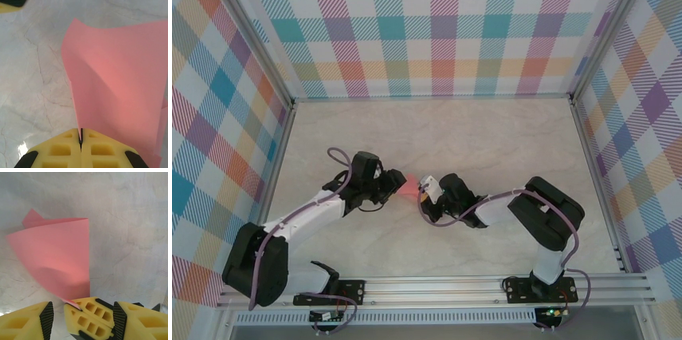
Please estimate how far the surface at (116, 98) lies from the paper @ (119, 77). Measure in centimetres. 2.1
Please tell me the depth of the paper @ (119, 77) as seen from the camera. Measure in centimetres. 12.7
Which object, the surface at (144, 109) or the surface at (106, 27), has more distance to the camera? surface at (106, 27)
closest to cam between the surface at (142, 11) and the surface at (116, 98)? surface at (116, 98)
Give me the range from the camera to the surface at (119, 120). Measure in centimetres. 11.1
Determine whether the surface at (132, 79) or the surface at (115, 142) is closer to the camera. surface at (115, 142)
